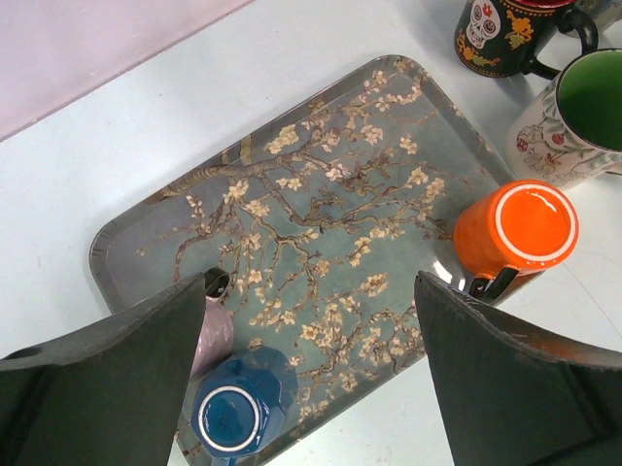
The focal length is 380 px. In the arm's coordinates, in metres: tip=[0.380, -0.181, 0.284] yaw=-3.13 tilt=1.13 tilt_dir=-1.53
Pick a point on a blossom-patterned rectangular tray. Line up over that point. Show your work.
Blossom-patterned rectangular tray: at (323, 213)
Where the gripper would land: (330, 312)
Gap right in the image ≈ -0.006 m
Gap up in the image ≈ 0.110 m
Image right, in the arm's axes = (cos(yaw), sin(yaw)) = (cos(-3.13), sin(-3.13)) = (-1.000, -0.012)
Image up, in the arm's axes = (-sin(yaw), cos(yaw)) = (0.012, -1.000)
Move = gap right * image right + gap up * image up = -0.006 * (-1.000, -0.012) + 0.110 * (0.012, -1.000) = (0.007, -0.110) m
Goal = tip + move = (0.380, -0.181) + (0.007, -0.110) = (0.387, -0.291) m
Length of the move = sqrt(0.007^2 + (-0.110)^2) = 0.110 m
Already lined up (within 0.02 m)? 0.110 >= 0.02, so no
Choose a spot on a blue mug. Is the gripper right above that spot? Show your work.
Blue mug: at (245, 400)
Where the gripper would land: (330, 312)
Gap right in the image ≈ -0.062 m
Gap up in the image ≈ -0.069 m
Image right, in the arm's axes = (cos(yaw), sin(yaw)) = (cos(-3.13), sin(-3.13)) = (-1.000, -0.012)
Image up, in the arm's axes = (-sin(yaw), cos(yaw)) = (0.012, -1.000)
Move = gap right * image right + gap up * image up = -0.062 * (-1.000, -0.012) + (-0.069) * (0.012, -1.000) = (0.061, 0.070) m
Goal = tip + move = (0.380, -0.181) + (0.061, 0.070) = (0.441, -0.111) m
Length of the move = sqrt(0.061^2 + 0.070^2) = 0.093 m
Lined up (within 0.02 m)? 0.093 >= 0.02, so no
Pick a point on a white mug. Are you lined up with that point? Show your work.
White mug: at (565, 140)
Where the gripper would land: (330, 312)
Gap right in the image ≈ 0.218 m
Gap up in the image ≈ 0.145 m
Image right, in the arm's axes = (cos(yaw), sin(yaw)) = (cos(-3.13), sin(-3.13)) = (-1.000, -0.012)
Image up, in the arm's axes = (-sin(yaw), cos(yaw)) = (0.012, -1.000)
Move = gap right * image right + gap up * image up = 0.218 * (-1.000, -0.012) + 0.145 * (0.012, -1.000) = (-0.216, -0.148) m
Goal = tip + move = (0.380, -0.181) + (-0.216, -0.148) = (0.164, -0.329) m
Length of the move = sqrt((-0.216)^2 + (-0.148)^2) = 0.262 m
Lined up (within 0.02 m)? 0.262 >= 0.02, so no
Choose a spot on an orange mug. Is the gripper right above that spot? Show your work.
Orange mug: at (519, 230)
Where the gripper would land: (330, 312)
Gap right in the image ≈ 0.171 m
Gap up in the image ≈ 0.065 m
Image right, in the arm's axes = (cos(yaw), sin(yaw)) = (cos(-3.13), sin(-3.13)) = (-1.000, -0.012)
Image up, in the arm's axes = (-sin(yaw), cos(yaw)) = (0.012, -1.000)
Move = gap right * image right + gap up * image up = 0.171 * (-1.000, -0.012) + 0.065 * (0.012, -1.000) = (-0.170, -0.067) m
Goal = tip + move = (0.380, -0.181) + (-0.170, -0.067) = (0.210, -0.248) m
Length of the move = sqrt((-0.170)^2 + (-0.067)^2) = 0.183 m
Lined up (within 0.02 m)? 0.183 >= 0.02, so no
